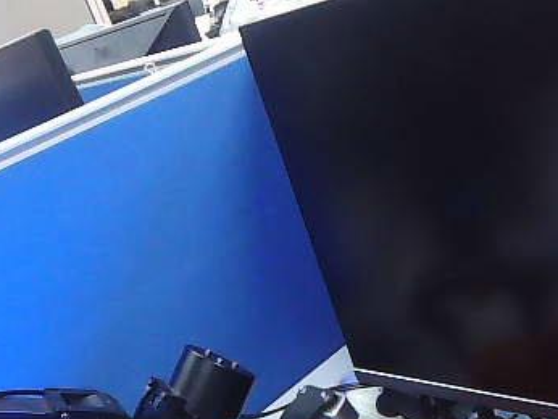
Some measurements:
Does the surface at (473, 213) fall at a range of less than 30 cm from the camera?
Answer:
no
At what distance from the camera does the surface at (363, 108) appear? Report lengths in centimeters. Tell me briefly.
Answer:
Approximately 57.6 cm.
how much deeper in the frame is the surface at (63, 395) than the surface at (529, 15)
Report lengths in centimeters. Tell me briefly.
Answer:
It's 9.3 cm deeper.
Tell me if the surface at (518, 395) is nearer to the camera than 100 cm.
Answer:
yes
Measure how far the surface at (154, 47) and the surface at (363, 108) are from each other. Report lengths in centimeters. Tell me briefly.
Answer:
Approximately 86.9 cm.
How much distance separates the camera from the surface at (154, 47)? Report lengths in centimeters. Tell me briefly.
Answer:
The camera is 136.1 cm from the surface at (154, 47).
